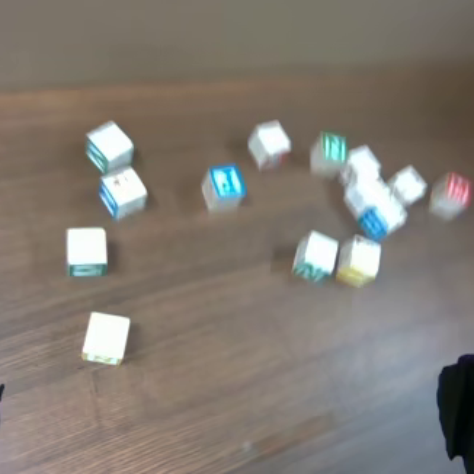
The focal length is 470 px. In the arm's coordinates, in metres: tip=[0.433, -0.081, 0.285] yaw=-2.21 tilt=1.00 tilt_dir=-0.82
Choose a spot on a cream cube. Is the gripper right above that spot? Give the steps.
Cream cube: pixel (109, 327)
Going straight down, the gripper lands at: (112, 451)
Offset right in the picture ~ -0.015 m
Offset up in the picture ~ 0.082 m
Picture right, in the arm's axes = (cos(yaw), sin(yaw)) = (cos(-2.21), sin(-2.21)) = (-0.597, -0.803)
Picture up, in the arm's axes = (-sin(yaw), cos(yaw)) = (0.803, -0.597)
Move = offset right * picture right + offset up * picture up = -0.015 * (-0.597, -0.803) + 0.082 * (0.803, -0.597) = (0.075, -0.037) m
Goal = tip + move = (0.433, -0.081) + (0.075, -0.037) = (0.508, -0.118) m
Length of the move = sqrt(0.075**2 + (-0.037)**2) = 0.084 m
Lined up (within 0.02 m)? 0.084 >= 0.02, so no
